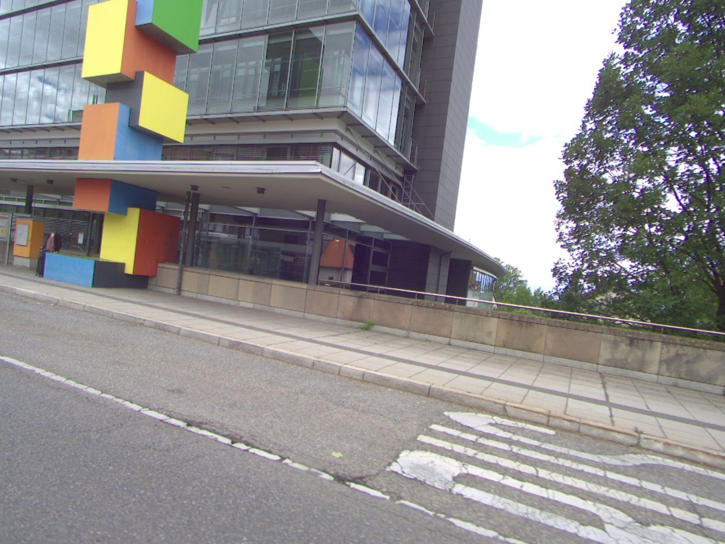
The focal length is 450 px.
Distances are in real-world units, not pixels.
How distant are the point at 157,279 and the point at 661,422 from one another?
45.4 ft

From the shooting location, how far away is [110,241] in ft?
46.7

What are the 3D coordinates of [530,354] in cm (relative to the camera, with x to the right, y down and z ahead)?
(357, 170, 965)

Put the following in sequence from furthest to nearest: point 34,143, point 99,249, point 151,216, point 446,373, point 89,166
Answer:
point 34,143
point 99,249
point 151,216
point 89,166
point 446,373

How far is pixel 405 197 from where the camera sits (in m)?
22.7

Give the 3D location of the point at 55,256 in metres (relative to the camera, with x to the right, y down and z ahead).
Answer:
(-9.65, -0.48, 13.73)

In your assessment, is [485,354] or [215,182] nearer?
[485,354]

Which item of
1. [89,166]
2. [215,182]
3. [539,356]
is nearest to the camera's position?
[539,356]

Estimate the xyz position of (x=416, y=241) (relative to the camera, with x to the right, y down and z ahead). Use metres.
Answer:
(2.63, -1.41, 22.15)

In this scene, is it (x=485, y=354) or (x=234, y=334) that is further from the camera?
(x=485, y=354)

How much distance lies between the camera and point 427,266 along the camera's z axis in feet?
72.6

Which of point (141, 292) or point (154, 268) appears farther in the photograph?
point (154, 268)

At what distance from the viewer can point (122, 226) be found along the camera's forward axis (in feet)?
46.0

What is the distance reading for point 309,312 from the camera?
11998mm

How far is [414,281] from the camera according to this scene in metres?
22.4

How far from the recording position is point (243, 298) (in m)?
13.0

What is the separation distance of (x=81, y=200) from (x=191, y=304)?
18.6ft

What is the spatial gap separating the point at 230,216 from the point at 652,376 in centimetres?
1735

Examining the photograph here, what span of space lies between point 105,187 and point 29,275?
12.8ft

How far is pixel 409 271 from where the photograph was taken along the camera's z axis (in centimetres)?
2248

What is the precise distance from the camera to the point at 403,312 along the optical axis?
10.9m

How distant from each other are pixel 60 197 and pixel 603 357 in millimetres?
26136

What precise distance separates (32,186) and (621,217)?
69.7 feet
